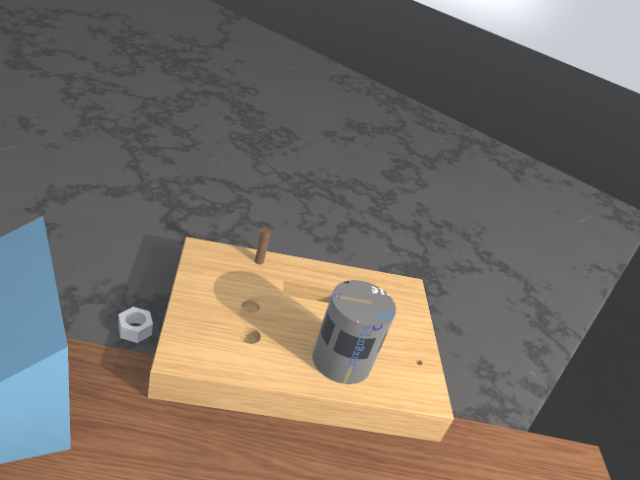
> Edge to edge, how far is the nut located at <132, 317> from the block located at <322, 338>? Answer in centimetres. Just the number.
0.7
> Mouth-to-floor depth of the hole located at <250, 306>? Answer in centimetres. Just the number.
0.4
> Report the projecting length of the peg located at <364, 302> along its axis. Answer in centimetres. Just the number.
4.9
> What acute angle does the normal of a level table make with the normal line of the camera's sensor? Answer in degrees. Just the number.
55
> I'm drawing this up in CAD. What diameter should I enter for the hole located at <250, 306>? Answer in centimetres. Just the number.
1.2
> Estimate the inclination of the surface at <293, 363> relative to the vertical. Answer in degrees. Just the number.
90
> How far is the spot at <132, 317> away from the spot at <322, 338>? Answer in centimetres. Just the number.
12.4
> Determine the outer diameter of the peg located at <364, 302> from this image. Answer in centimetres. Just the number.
3.7
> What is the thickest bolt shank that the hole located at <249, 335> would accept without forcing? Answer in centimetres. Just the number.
1.3
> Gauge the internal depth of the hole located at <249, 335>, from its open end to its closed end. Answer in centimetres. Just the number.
0.7
